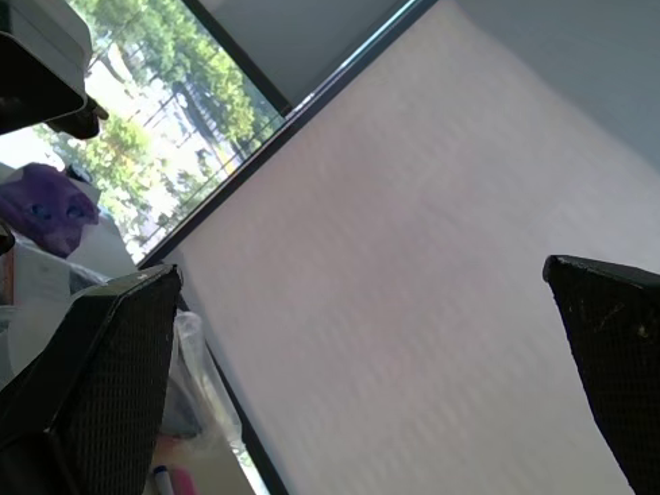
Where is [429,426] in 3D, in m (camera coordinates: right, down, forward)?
(0.143, 0.259, 0.774)

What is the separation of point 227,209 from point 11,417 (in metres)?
0.980

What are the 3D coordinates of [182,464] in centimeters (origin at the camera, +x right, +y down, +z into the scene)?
(-15.8, 23.4, 56.2)

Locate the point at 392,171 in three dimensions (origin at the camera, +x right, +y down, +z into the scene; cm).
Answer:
(10.0, -12.2, 88.5)

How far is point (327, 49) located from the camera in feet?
3.067

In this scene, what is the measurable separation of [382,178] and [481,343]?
304 mm

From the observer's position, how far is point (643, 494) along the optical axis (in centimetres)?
8.1

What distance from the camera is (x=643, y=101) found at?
0.760m

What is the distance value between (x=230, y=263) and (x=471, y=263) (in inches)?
17.52

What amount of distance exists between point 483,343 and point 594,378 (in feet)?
2.307

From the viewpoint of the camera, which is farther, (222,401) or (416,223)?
(416,223)

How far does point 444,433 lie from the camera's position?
76.2 cm

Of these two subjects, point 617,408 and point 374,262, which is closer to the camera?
point 617,408

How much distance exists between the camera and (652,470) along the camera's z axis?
7.7cm

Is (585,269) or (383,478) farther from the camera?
(383,478)

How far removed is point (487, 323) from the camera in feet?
2.523

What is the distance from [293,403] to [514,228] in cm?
44.5

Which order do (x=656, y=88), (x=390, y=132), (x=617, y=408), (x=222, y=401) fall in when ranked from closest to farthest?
(x=617, y=408) → (x=222, y=401) → (x=656, y=88) → (x=390, y=132)

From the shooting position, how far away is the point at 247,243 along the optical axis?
99.3 centimetres

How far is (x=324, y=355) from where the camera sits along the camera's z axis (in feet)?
2.891

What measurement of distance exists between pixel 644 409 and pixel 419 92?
86.5 centimetres

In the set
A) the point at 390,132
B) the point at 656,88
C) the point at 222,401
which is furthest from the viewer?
the point at 390,132

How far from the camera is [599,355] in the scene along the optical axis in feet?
0.295
